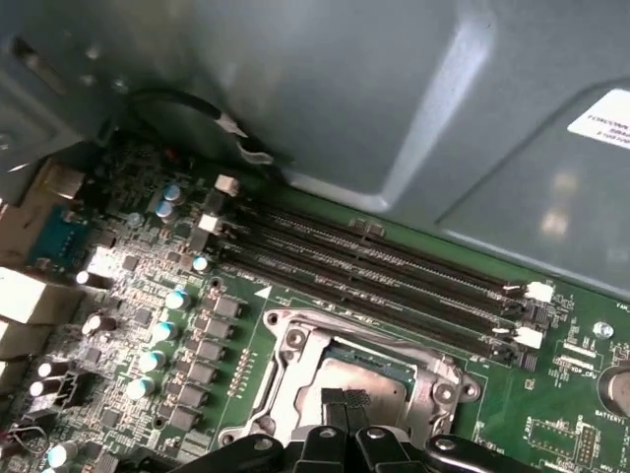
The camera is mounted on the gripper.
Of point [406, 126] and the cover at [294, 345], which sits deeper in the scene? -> cover at [294, 345]
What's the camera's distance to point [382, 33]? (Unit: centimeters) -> 8.9
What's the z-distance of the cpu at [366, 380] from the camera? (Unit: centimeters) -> 16.8
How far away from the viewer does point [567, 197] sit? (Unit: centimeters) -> 12.0
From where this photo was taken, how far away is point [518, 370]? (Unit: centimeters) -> 17.6
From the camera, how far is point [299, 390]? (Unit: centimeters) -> 16.8
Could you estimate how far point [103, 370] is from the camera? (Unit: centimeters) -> 17.8
